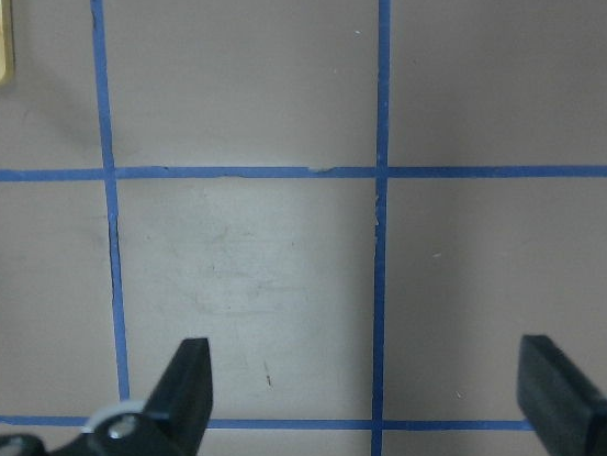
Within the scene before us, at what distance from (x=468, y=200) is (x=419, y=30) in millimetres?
149

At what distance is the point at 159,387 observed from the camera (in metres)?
0.118

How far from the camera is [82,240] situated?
46.9cm

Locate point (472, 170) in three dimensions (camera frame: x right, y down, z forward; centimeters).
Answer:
(14.6, -4.9, 43.7)

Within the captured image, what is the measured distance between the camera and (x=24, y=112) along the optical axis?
1.483ft

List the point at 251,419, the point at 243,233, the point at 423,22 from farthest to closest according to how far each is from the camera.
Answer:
the point at 251,419 > the point at 243,233 > the point at 423,22

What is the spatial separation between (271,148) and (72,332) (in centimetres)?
25.1

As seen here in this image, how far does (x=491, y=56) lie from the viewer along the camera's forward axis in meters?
0.419

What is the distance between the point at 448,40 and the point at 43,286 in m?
0.418

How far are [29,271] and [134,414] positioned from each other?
16.80 inches

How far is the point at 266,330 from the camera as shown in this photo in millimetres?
474

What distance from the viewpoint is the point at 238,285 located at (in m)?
0.468

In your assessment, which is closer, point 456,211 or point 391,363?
point 456,211

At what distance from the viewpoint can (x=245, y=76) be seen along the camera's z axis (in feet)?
1.427

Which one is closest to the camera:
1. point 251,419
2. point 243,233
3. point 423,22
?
point 423,22

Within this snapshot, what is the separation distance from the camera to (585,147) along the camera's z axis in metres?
0.427

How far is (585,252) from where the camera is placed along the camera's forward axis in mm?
443

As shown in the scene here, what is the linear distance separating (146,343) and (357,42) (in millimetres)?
328

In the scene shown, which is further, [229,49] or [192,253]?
[192,253]

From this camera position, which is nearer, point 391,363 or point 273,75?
point 273,75

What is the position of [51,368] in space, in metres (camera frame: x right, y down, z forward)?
(-0.236, 0.132, 0.493)

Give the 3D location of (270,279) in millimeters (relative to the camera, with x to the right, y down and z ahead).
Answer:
(-29, 46, 465)

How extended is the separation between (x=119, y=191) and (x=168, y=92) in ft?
0.319
